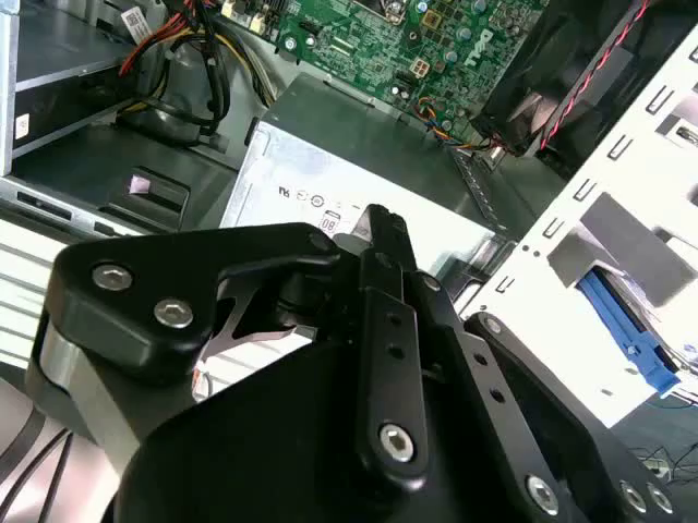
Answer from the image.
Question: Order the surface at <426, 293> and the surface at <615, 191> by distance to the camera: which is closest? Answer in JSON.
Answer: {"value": "surface at <426, 293>"}

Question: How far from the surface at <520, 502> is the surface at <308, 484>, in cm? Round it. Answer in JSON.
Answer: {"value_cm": 3}

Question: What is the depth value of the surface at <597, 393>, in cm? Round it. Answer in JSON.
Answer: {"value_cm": 51}

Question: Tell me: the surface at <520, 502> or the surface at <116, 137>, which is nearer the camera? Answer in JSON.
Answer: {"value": "surface at <520, 502>"}

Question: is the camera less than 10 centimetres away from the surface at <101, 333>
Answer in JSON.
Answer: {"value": true}

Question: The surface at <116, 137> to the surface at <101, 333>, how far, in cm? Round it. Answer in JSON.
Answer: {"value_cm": 31}

